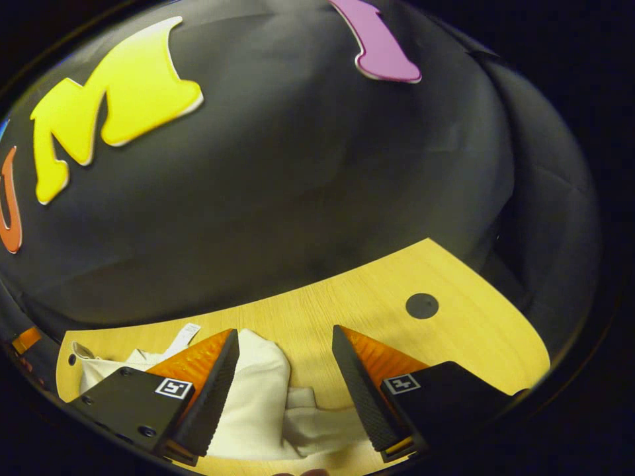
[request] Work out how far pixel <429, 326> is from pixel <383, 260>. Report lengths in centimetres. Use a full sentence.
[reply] Pixel <429, 326> and pixel <383, 260> are 18.1 centimetres apart.
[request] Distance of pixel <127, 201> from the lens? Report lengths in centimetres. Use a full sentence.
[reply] Pixel <127, 201> has a depth from the camera of 20.8 centimetres.
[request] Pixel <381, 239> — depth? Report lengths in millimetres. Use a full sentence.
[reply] Pixel <381, 239> sits 396 millimetres from the camera.
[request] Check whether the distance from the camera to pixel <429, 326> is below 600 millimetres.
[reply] yes
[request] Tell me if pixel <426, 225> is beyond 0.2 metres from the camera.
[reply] yes
